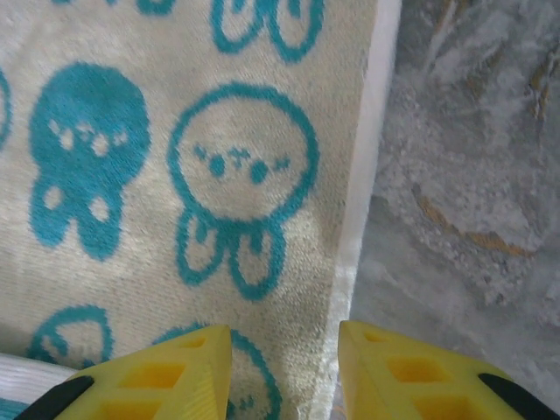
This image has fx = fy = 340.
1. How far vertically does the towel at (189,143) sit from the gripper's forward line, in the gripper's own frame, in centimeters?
4.3 up
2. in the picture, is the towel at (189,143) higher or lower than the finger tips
higher
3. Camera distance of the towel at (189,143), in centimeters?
11.7
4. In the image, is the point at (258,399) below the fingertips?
yes
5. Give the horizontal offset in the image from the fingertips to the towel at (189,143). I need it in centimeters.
3.2 left
